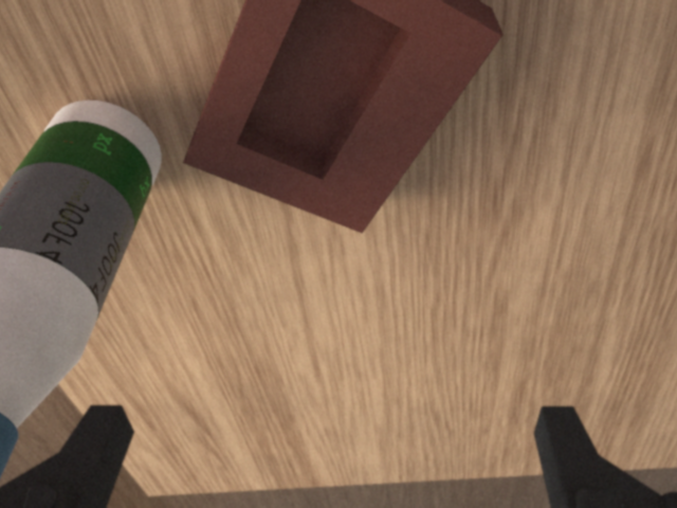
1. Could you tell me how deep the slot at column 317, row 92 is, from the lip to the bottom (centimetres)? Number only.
1.4
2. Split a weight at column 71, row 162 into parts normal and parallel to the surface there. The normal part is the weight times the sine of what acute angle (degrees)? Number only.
0
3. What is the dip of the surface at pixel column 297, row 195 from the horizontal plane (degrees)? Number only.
0
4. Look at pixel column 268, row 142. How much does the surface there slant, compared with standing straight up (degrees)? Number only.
0
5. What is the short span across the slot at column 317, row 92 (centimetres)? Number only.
3.5
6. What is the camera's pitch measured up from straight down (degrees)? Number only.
44
